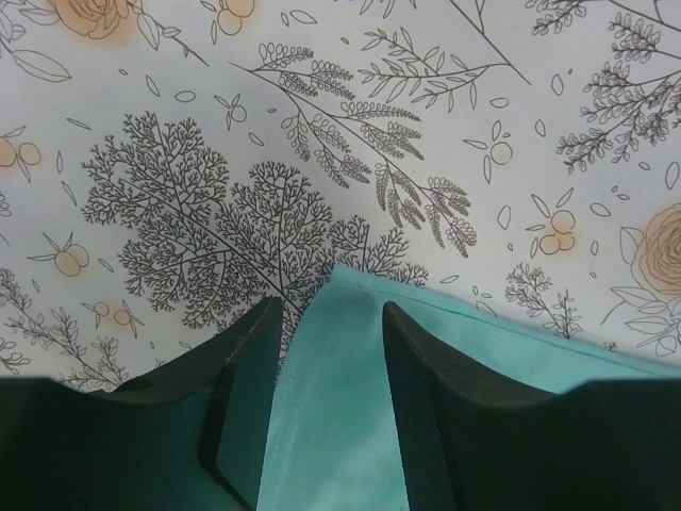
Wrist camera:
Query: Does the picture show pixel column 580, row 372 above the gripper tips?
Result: no
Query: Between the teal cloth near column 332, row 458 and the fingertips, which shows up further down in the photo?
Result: the teal cloth near column 332, row 458
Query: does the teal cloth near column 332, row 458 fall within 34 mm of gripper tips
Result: no
